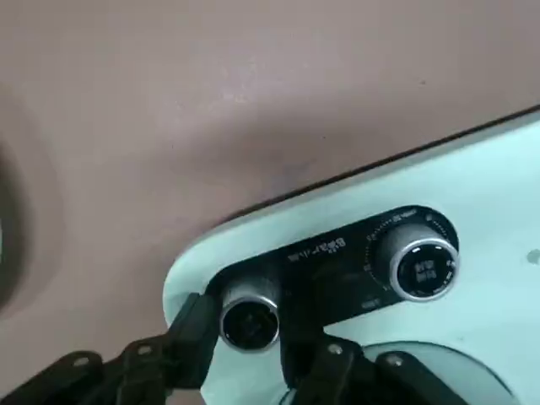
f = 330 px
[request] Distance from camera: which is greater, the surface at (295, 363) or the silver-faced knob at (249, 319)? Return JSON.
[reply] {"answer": "silver-faced knob at (249, 319)"}
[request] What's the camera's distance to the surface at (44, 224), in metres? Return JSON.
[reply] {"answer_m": 0.219}
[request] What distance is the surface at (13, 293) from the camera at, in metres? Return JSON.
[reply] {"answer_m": 0.232}
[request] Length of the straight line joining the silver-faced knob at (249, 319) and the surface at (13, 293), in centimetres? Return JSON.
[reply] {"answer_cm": 19.2}
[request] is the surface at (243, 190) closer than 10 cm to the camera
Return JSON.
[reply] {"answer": false}
